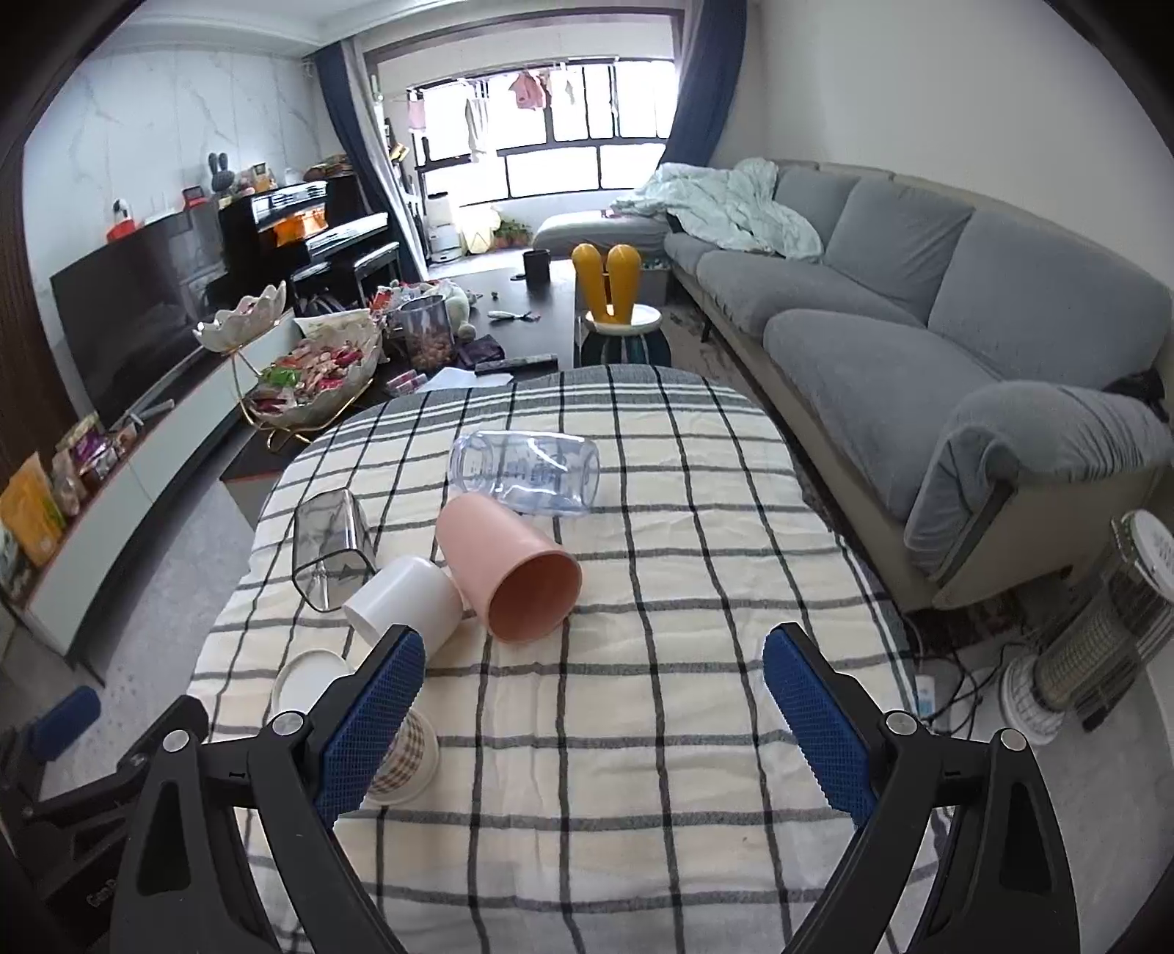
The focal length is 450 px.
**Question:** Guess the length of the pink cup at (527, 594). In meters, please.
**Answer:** 0.114

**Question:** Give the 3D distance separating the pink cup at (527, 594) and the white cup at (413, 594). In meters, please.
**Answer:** 0.081

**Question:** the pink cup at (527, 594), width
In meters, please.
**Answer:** 0.062

